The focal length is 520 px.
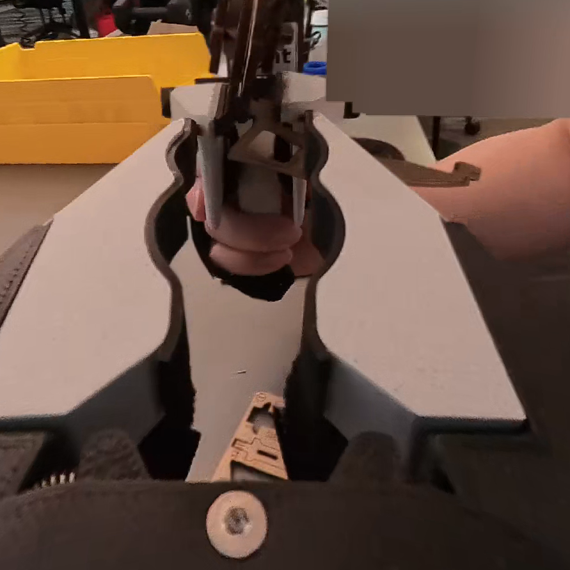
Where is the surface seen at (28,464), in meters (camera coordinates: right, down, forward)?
(-0.030, 0.019, 0.064)

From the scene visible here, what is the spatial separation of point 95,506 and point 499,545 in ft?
0.128

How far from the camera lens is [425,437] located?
70 mm

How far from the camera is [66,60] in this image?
0.661 m

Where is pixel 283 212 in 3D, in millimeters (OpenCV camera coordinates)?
(-2, -36, 235)

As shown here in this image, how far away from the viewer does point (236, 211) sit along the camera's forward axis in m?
0.233

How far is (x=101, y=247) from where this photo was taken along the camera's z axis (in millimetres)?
88

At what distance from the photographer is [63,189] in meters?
0.504

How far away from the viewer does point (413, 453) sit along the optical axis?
0.072 m

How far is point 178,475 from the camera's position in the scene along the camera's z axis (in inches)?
10.31

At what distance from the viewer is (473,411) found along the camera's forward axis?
0.232ft

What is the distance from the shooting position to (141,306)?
0.261 feet

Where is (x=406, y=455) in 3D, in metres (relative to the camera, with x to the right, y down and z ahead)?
(0.015, 0.020, 0.073)
